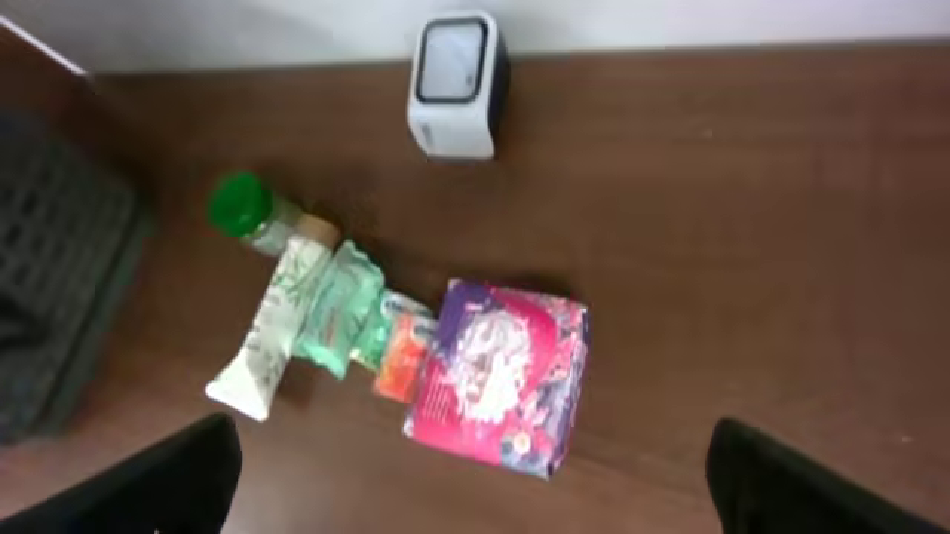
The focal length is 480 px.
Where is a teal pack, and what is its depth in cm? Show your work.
Position in the image: (351, 284)
Edges: (316, 362), (365, 255)
Size in the image = sqrt((365 - 316)^2 + (362 - 255)^2) = 118 px
Real size: about 11.3 cm
Distance from the camera = focal length * real size / size in the image = 480 * 11.3 / 118 = 46.0 cm
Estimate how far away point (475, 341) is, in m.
0.375
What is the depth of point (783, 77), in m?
0.439
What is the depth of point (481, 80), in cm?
46.4
